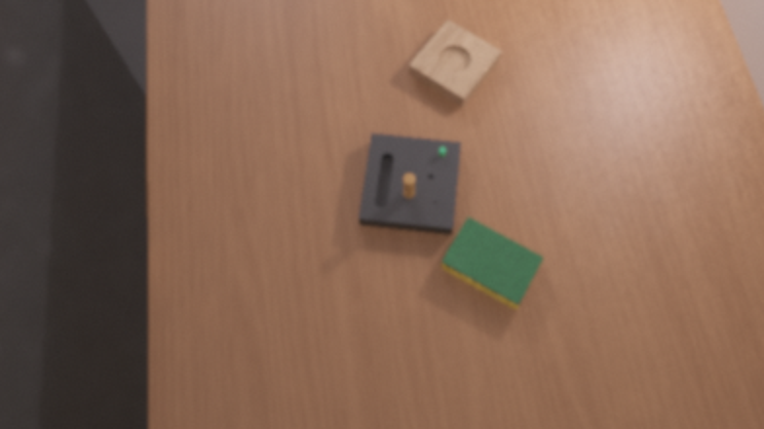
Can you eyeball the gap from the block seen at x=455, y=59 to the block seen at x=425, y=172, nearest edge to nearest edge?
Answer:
Around 0.069 metres
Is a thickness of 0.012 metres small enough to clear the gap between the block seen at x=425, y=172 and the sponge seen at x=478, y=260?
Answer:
No
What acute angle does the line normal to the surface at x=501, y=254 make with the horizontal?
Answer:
Around 90 deg
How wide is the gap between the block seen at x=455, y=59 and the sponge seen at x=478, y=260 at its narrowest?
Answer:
Around 0.179 metres
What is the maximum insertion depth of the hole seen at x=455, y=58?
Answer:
Around 0.008 metres
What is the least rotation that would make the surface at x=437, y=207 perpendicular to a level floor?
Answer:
Around 90 deg
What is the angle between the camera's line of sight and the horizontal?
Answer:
Around 68 deg
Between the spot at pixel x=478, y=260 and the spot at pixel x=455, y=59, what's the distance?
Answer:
Around 0.310 metres
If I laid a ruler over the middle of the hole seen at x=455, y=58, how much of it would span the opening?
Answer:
Around 0.048 metres
